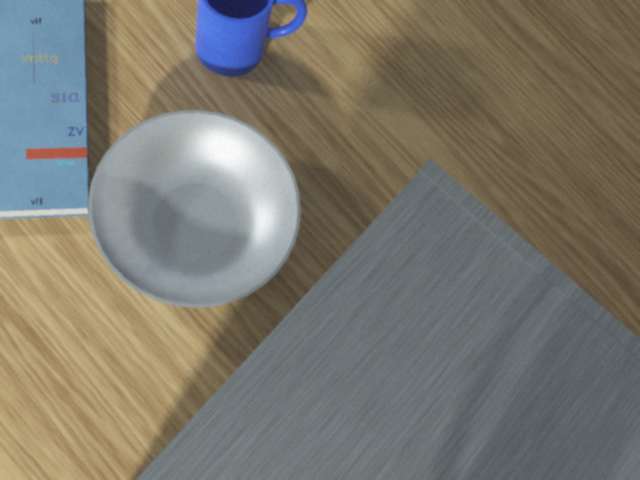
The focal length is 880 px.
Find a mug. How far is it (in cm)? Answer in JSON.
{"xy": [239, 37], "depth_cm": 80.2}
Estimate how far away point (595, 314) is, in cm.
55.2
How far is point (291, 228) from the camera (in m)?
0.788
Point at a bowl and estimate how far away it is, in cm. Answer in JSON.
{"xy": [194, 208], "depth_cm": 81.8}
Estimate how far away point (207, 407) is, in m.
0.496
